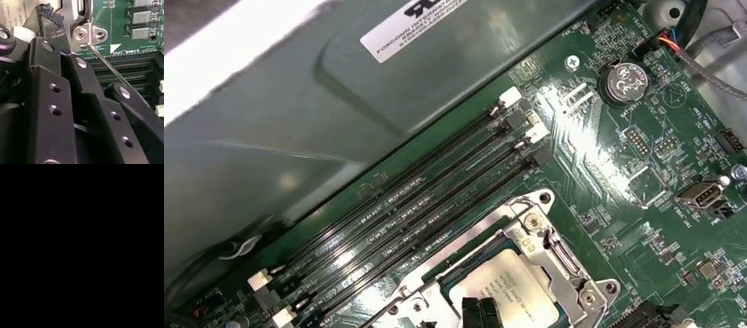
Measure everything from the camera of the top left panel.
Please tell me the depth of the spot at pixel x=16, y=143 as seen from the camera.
7.7 cm, roughly.
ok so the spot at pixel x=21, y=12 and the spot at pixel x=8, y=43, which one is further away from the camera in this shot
The spot at pixel x=21, y=12.
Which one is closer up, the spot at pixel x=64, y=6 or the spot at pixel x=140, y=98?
The spot at pixel x=140, y=98 sits closer.
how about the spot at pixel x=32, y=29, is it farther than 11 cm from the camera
yes
